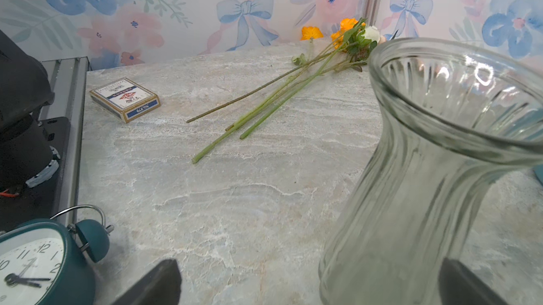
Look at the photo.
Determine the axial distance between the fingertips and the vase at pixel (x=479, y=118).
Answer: about 8.1cm
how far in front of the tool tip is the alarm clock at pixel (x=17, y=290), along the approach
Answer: about 6.5cm
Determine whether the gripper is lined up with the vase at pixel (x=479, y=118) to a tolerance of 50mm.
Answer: no
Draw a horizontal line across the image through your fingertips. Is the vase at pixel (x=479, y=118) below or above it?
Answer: above
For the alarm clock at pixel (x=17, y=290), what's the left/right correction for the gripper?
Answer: left: 20.8cm
